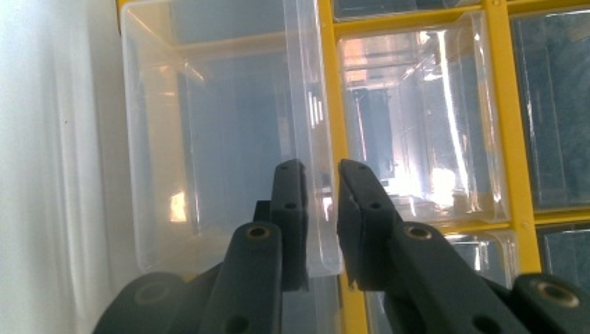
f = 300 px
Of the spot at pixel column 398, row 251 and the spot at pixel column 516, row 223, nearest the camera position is the spot at pixel column 398, row 251.
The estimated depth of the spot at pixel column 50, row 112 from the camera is 114 mm.
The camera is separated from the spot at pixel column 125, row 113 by 158 mm.
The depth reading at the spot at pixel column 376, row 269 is 79 mm.
